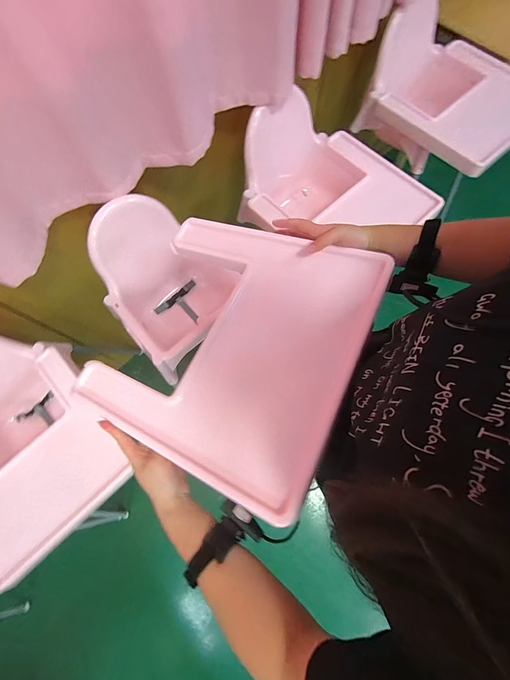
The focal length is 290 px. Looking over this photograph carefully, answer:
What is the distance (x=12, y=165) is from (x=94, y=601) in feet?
6.926

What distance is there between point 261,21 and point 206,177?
1.245 feet

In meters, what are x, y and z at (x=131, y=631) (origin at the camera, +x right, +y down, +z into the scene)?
(-0.695, 1.643, 1.512)

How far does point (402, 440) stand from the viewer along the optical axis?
0.748 ft

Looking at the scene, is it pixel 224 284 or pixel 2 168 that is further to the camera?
pixel 224 284

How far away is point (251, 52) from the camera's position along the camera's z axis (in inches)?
27.25

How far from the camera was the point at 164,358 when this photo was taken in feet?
2.519

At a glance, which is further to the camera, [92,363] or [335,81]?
[335,81]

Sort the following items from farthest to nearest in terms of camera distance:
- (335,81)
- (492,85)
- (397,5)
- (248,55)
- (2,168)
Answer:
1. (335,81)
2. (492,85)
3. (397,5)
4. (248,55)
5. (2,168)

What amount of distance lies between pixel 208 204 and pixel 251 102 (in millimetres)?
338

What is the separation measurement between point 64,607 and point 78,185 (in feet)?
6.702

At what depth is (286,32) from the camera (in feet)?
2.323

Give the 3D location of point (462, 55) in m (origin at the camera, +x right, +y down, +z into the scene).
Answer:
(0.728, -1.000, 1.082)

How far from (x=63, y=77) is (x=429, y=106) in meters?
1.307

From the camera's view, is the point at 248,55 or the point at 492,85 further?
the point at 492,85

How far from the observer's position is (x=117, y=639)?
1.456 metres

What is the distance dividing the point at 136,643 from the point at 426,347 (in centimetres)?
222.7

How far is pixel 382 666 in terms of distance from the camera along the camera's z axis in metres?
0.257

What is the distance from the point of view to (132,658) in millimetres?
1431

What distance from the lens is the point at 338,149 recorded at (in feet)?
3.138

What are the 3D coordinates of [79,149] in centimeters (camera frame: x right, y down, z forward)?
(-36.7, -39.5, 59.3)

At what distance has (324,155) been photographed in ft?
3.247

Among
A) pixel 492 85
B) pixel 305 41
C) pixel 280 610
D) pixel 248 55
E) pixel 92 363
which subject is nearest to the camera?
pixel 280 610
